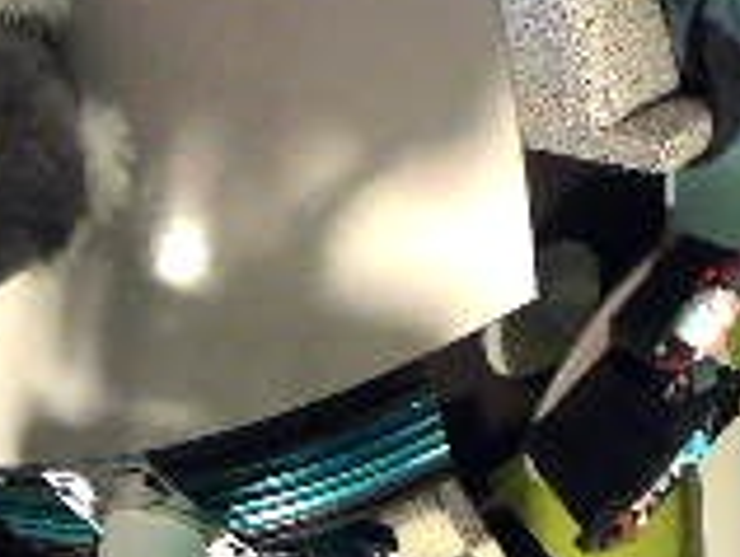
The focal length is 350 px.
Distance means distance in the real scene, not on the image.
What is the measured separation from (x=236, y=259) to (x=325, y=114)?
0.261 ft

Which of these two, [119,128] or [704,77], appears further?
[704,77]

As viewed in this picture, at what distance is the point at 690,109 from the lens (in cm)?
47.7

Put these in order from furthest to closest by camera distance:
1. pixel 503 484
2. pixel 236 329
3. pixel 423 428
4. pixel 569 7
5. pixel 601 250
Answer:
pixel 503 484
pixel 601 250
pixel 569 7
pixel 423 428
pixel 236 329

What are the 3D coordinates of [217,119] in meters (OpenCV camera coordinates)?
(-0.068, -0.064, 0.136)

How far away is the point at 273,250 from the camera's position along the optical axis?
16.8 centimetres

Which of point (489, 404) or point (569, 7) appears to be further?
point (489, 404)

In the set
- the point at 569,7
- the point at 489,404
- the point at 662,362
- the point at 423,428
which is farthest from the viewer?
the point at 489,404

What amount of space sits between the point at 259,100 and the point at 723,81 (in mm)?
905

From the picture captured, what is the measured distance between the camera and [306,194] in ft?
0.526

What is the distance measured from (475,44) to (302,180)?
0.113m

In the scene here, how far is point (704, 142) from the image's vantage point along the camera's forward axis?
478 mm

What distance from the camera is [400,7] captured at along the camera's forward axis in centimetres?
13.1

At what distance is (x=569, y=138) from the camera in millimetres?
655

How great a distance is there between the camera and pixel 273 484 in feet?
0.981

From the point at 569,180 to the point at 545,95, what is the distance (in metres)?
0.605

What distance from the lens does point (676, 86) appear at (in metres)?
0.572

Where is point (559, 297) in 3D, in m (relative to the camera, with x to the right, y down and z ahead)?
(0.757, 0.107, 1.320)

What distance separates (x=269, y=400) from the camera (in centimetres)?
20.4

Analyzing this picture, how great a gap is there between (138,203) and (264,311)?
7.8 cm

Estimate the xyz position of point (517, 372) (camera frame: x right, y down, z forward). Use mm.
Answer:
(603, 420, 1427)

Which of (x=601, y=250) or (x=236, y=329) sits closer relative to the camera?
(x=236, y=329)

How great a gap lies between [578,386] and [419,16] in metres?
0.921
